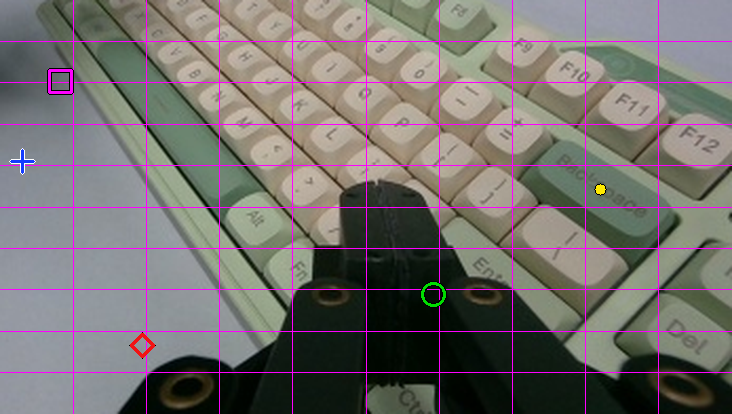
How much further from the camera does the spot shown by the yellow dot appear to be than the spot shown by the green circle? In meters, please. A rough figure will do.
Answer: 0.05m
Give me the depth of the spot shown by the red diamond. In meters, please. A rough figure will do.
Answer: 0.15m
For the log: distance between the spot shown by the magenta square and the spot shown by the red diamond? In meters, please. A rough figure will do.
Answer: 0.16m
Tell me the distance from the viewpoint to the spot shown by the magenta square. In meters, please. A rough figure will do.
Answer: 0.23m
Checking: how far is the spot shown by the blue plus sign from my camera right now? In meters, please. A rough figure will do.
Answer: 0.21m
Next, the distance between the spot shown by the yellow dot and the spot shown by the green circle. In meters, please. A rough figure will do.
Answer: 0.07m
